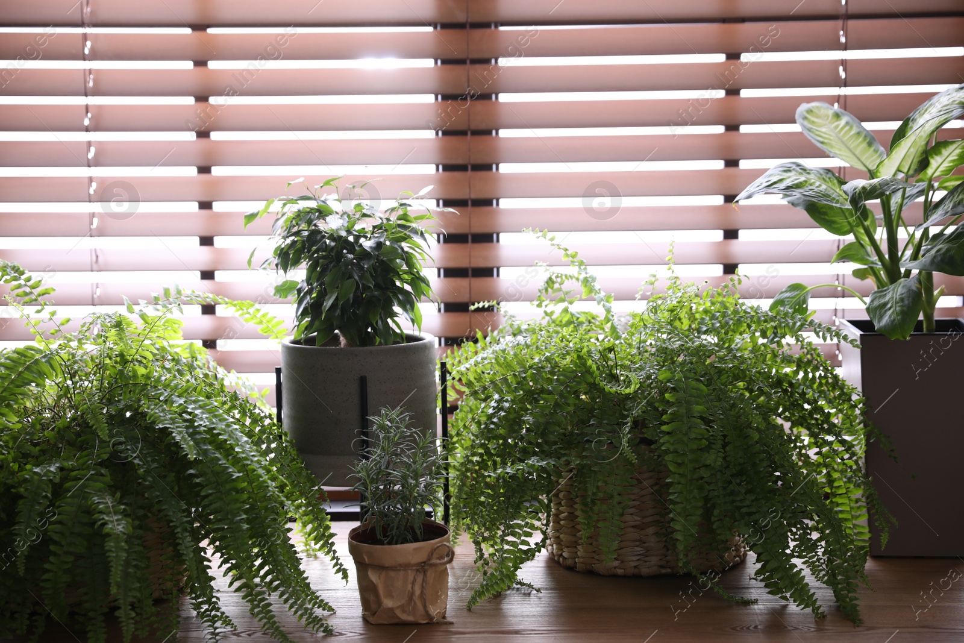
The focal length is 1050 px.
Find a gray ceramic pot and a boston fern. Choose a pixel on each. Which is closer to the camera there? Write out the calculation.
Gray ceramic pot: pixel (341, 398), depth ~ 123.8 cm
Boston fern: pixel (673, 416), depth ~ 110.6 cm
Compare the depths: 110.6 < 123.8
Closer to the camera: boston fern
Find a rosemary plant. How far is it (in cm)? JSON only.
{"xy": [399, 478], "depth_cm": 112.7}
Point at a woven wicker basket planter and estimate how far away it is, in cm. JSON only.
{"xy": [634, 535], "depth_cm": 120.9}
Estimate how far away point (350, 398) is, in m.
1.238
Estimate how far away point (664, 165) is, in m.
1.637
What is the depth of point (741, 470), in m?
1.136
